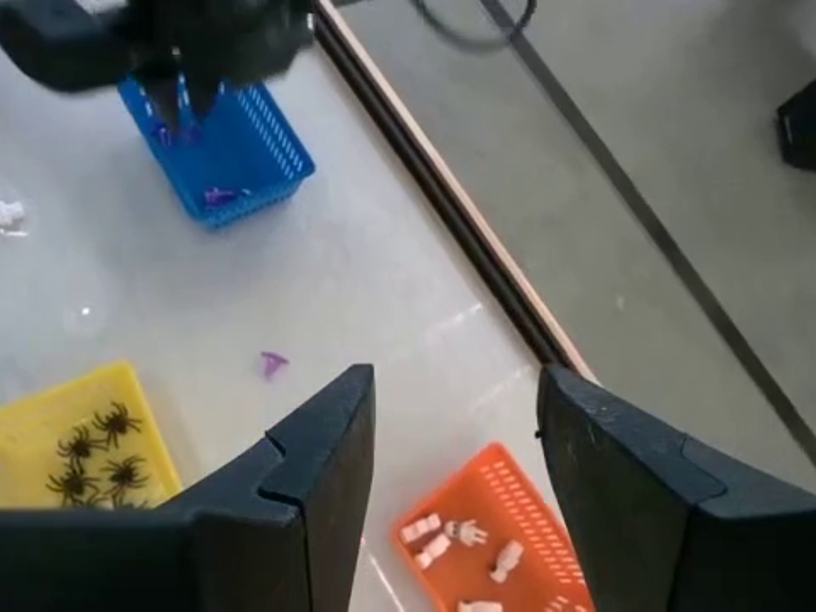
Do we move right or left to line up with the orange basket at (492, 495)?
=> Confirmed: right.
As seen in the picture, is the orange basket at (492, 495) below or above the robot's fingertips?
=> In the picture, the orange basket at (492, 495) is below the robot's fingertips.
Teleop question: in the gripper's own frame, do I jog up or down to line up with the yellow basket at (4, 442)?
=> The gripper should go down.
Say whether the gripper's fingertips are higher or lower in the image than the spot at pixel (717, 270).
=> The gripper's fingertips are lower in the image.
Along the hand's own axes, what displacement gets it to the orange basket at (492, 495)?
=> It's 5.2 cm right, 26.6 cm down and 29.0 cm forward in the gripper's frame.
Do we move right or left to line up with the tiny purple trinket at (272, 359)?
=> Confirmed: left.
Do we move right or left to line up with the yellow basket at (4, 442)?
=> Confirmed: left.
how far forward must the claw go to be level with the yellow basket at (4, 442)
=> Approximately 22.6 cm.
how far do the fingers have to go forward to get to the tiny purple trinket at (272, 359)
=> Roughly 32.7 cm.
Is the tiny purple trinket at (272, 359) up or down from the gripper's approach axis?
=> It's down.
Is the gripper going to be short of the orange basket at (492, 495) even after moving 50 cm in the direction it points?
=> no
